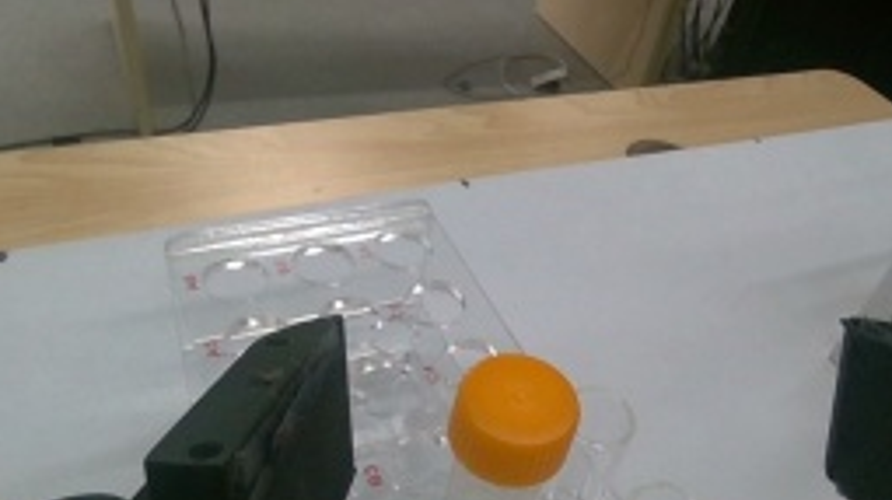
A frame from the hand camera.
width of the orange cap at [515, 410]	20mm.
